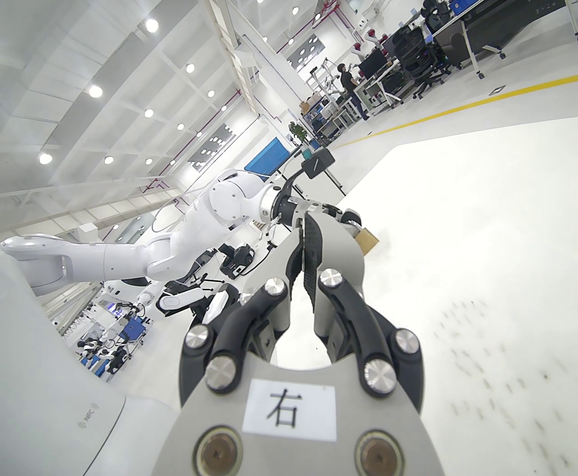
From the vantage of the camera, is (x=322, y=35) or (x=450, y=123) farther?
(x=322, y=35)

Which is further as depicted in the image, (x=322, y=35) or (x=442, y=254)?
(x=322, y=35)

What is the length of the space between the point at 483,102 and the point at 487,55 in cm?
166.2

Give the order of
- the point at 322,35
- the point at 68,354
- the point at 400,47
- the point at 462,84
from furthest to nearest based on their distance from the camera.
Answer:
the point at 322,35
the point at 400,47
the point at 462,84
the point at 68,354

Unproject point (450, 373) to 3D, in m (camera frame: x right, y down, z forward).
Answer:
(0.146, 0.133, 0.180)

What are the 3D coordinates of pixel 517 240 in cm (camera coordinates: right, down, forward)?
(24.7, 1.6, 21.5)

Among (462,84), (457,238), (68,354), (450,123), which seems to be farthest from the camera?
(462,84)

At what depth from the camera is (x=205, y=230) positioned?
1.461 feet

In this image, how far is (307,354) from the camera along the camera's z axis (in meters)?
0.339

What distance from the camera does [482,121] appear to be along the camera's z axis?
171.3cm

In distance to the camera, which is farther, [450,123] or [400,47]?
[400,47]

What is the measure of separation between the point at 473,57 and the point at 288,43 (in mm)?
5068

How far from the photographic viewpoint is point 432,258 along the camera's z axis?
0.287 m

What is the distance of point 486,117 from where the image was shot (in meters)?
1.704

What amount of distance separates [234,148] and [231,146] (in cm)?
6.9

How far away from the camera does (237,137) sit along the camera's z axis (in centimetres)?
578.6

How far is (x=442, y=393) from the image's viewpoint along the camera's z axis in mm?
173

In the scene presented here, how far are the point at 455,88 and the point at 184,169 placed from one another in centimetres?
620.9

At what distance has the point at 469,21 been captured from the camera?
6.991ft

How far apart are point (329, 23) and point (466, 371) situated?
25.388 feet

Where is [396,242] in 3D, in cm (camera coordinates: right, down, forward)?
(18.6, 2.9, 36.6)

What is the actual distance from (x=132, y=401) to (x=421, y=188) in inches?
26.29

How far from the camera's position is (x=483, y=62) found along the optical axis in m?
2.595
